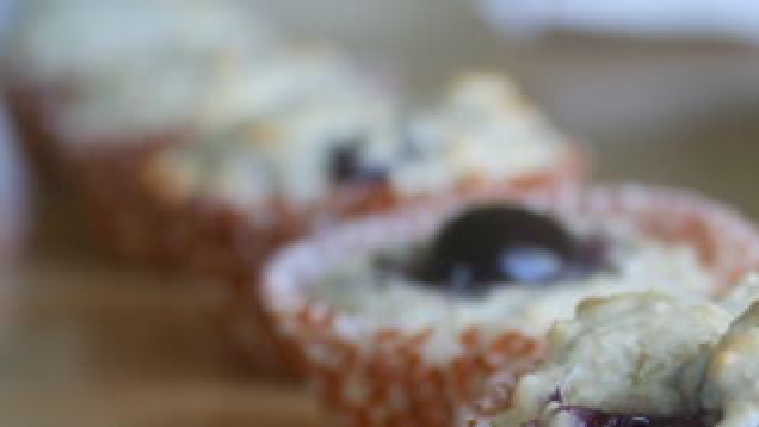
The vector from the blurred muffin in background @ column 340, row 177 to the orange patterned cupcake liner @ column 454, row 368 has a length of 0.08 metres.
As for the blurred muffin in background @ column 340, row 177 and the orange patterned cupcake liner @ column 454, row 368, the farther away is the blurred muffin in background.
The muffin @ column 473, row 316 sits 0.29 metres from the camera.
